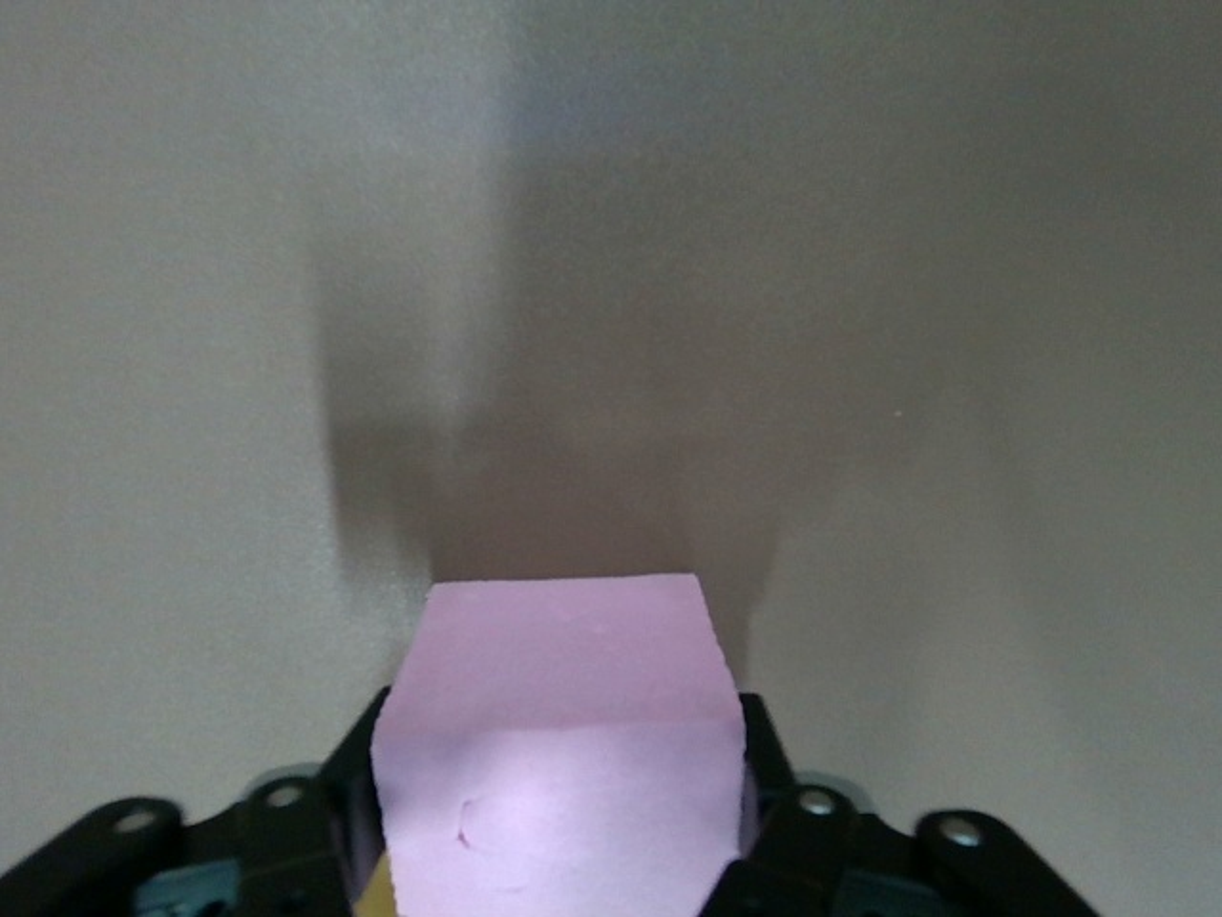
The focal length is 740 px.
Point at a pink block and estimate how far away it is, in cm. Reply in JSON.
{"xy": [558, 740], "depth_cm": 12.2}
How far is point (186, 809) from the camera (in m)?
0.190
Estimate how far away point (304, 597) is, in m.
0.177
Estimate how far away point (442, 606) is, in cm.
16.3
